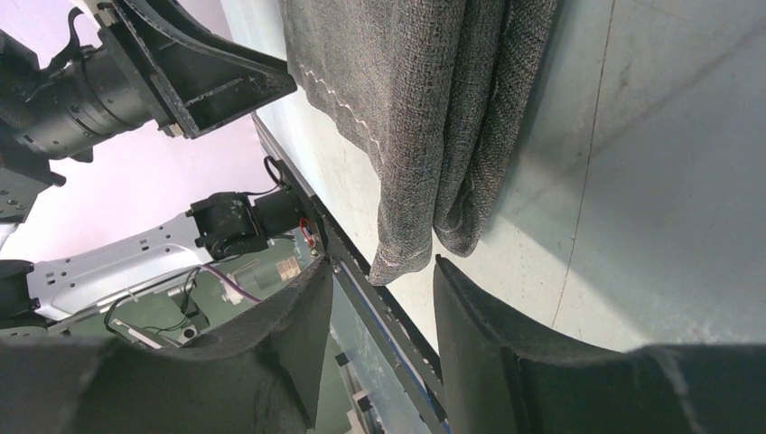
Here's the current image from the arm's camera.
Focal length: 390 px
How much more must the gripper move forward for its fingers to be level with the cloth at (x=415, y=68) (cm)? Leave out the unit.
1.8
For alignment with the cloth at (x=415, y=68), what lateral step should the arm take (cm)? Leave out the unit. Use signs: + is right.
1.0
